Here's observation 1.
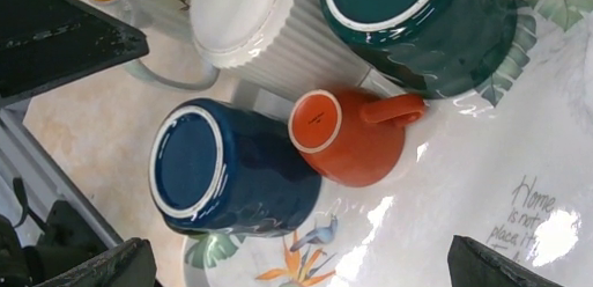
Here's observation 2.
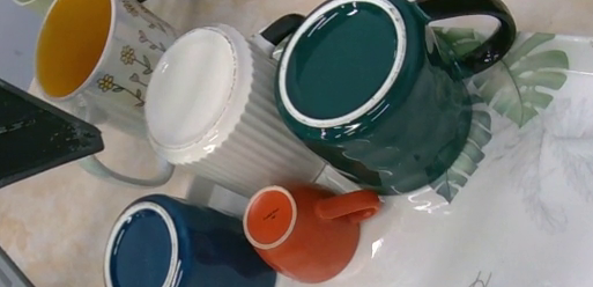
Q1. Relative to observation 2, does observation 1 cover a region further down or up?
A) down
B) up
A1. A) down

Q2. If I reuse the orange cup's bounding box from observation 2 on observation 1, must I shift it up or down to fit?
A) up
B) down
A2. A) up

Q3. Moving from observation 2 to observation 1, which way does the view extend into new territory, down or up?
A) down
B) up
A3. A) down

